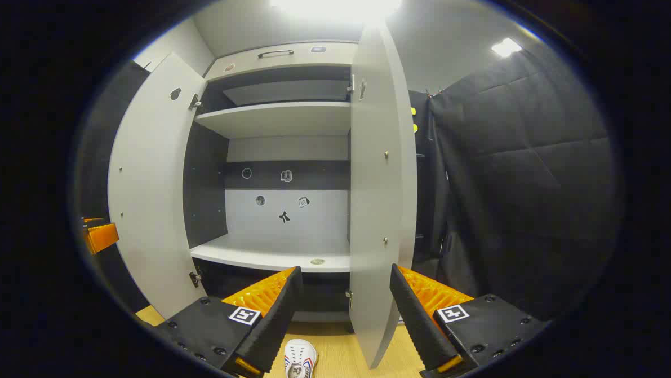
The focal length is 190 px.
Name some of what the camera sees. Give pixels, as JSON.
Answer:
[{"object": "white shoe", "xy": [298, 363]}]

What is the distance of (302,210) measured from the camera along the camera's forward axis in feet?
2.150

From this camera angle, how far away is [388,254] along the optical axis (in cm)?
16.2

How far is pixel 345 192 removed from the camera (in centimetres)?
67.2

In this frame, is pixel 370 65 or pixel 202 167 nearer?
pixel 370 65

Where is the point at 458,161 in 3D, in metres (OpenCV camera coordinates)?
(0.685, -0.179, 0.822)

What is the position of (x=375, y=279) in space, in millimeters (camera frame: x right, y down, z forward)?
(49, 129, 196)

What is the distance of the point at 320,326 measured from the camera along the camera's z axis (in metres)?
0.423

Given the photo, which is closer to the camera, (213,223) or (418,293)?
(418,293)

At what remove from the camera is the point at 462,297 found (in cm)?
6.9

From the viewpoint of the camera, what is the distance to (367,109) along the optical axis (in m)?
0.245

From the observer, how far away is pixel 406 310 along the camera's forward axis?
0.276 feet

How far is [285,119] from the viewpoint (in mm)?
502

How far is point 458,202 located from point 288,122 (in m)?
0.957

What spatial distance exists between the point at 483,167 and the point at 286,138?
911mm

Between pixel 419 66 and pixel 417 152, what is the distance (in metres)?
0.921

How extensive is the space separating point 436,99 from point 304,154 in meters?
1.028

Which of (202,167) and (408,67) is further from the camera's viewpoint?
(408,67)
